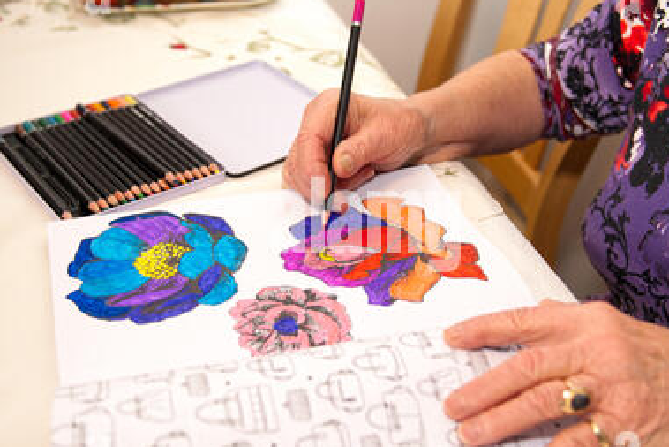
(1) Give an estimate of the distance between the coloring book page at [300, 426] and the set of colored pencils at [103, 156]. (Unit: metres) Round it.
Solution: I'd say 0.22 m.
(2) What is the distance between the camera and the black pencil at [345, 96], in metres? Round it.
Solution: 0.55 m, roughly.
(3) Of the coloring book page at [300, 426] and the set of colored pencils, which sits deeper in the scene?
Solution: The set of colored pencils, by depth.
